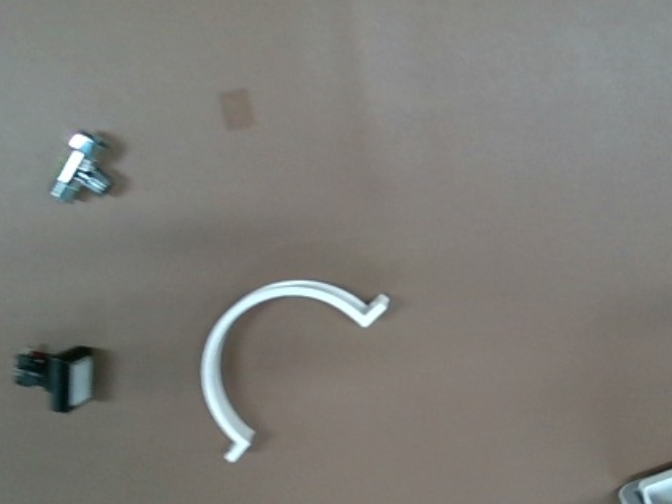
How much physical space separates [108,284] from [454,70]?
0.333 meters

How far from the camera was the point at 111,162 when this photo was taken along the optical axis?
0.514 m

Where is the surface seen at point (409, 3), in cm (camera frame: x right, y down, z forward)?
(5.6, -18.6, 47.4)

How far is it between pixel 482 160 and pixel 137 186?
27.9 centimetres

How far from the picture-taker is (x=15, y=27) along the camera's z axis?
19.73 inches

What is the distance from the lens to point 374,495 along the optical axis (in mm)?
550

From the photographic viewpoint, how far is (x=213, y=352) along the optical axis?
51.9 cm

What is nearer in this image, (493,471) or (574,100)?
(574,100)

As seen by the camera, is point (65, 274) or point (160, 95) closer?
point (160, 95)

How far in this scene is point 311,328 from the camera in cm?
52.6

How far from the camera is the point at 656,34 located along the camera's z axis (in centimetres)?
46.3

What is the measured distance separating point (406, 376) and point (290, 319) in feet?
0.367

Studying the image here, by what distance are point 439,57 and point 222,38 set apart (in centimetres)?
16.7

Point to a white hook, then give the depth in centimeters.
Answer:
(216,351), 52.2 centimeters

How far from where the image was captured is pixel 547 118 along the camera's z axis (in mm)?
480

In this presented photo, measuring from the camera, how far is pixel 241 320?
53.0 cm

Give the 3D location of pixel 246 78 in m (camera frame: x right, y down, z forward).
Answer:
(-0.068, -0.133, 0.494)

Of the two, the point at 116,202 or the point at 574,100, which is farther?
the point at 116,202
